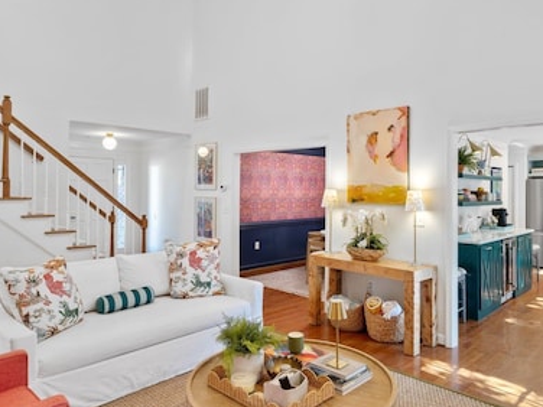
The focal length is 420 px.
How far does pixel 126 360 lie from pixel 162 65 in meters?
4.91

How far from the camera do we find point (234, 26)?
20.6 feet

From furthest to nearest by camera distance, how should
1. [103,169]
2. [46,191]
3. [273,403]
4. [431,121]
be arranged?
[103,169] → [46,191] → [431,121] → [273,403]

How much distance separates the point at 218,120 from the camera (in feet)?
21.4

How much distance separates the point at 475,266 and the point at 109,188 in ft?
20.5

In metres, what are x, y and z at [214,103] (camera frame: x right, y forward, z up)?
(-0.87, 6.60, 1.57)

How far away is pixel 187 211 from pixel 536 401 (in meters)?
5.57

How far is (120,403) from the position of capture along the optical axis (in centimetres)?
304

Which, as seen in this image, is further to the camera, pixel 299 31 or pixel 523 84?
pixel 299 31

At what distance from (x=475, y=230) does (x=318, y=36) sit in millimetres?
3212

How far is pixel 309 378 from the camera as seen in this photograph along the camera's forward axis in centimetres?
223

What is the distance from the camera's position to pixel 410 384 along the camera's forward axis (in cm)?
325

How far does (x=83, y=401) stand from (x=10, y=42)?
4.63 m

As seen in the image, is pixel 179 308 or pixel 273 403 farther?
pixel 179 308

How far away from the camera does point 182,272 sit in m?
3.96

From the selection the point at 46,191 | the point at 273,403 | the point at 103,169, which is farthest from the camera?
the point at 103,169

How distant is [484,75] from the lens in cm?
374

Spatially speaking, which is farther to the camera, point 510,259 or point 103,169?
point 103,169

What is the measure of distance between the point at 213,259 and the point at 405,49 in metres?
2.90

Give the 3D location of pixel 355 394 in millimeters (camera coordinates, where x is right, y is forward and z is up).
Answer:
(438, 2197, -976)

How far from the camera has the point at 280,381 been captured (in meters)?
2.08

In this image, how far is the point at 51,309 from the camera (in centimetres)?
303

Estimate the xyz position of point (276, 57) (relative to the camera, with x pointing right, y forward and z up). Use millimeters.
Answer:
(78, 5634, 1981)
